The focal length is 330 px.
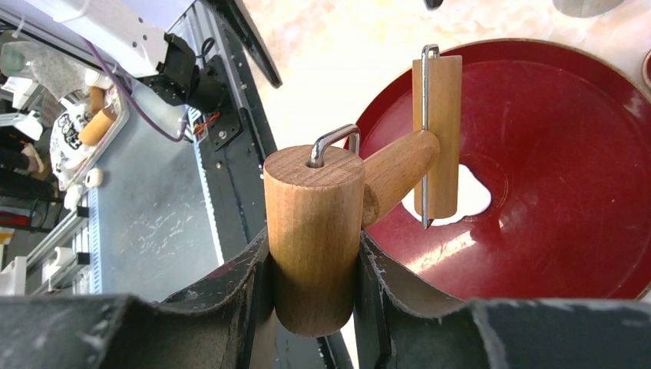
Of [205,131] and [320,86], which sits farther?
[205,131]

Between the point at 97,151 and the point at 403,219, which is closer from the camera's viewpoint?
the point at 403,219

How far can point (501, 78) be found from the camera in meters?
0.346

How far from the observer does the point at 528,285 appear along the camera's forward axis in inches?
11.57

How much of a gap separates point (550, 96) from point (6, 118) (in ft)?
9.240

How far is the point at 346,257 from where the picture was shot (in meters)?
0.111

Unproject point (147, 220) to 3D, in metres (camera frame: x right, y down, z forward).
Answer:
(-0.348, 0.065, 0.643)

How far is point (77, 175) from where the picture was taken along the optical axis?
808mm

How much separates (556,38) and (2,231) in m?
3.877

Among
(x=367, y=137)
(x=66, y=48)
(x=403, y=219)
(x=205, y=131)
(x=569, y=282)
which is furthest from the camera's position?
(x=66, y=48)

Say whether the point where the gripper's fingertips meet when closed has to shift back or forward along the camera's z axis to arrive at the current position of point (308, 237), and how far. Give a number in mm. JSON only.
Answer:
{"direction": "back", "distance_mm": 46}

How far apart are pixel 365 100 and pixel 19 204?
3376 mm

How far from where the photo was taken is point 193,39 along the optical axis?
71.1 centimetres

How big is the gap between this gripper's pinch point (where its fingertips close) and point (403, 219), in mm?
240

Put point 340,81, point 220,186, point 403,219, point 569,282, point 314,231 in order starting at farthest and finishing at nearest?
point 220,186 > point 340,81 > point 403,219 > point 569,282 > point 314,231

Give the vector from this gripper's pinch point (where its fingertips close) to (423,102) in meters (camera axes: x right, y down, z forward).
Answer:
(0.062, -0.071, 0.050)

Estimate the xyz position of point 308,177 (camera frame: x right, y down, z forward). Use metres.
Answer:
(-0.005, -0.003, 0.100)

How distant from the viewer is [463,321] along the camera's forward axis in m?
0.040

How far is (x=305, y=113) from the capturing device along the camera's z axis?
49.1 centimetres

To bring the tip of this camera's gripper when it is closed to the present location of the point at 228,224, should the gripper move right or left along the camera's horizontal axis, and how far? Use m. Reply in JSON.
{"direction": "left", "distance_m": 0.148}

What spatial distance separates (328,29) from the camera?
504 mm

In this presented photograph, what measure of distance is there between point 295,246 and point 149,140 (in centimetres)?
72.0

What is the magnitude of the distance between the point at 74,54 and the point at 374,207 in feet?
2.839

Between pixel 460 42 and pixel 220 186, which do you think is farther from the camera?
pixel 220 186

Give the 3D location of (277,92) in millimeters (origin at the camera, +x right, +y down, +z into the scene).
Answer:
(-78, -151, 534)

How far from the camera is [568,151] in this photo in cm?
30.0

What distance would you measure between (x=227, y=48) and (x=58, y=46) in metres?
0.373
